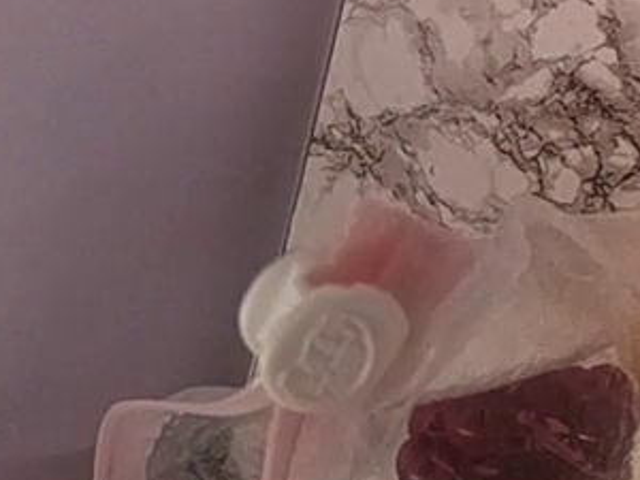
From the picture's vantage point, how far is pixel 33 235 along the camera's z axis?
0.63 m

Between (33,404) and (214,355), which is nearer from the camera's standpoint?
(33,404)

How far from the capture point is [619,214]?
0.39 metres

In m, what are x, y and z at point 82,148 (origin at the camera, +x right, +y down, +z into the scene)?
(-0.213, -0.084, 0.636)

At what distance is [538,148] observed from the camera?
44.5 cm

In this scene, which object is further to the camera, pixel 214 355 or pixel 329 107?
pixel 214 355

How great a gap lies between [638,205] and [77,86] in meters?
0.47

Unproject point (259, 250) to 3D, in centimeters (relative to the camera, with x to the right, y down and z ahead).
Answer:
(-6.2, 1.1, 75.0)

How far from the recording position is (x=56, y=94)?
613 mm

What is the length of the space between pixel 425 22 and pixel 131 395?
1.493 feet

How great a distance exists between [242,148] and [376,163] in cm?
18.0

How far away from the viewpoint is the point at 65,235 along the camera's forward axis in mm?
646

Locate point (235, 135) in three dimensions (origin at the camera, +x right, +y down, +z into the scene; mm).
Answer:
(-81, -102, 709)

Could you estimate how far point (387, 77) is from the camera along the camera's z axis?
58.3 centimetres

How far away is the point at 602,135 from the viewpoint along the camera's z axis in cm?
40.5

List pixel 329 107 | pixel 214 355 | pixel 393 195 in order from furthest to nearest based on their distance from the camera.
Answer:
pixel 214 355 > pixel 329 107 > pixel 393 195

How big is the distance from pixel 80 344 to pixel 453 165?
394mm

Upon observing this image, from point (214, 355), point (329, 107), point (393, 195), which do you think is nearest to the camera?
point (393, 195)

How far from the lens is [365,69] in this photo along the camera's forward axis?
0.61 metres

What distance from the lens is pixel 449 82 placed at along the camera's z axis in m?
0.52

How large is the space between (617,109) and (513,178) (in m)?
0.09

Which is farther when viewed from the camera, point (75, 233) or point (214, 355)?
point (214, 355)

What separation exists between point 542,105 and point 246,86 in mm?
340
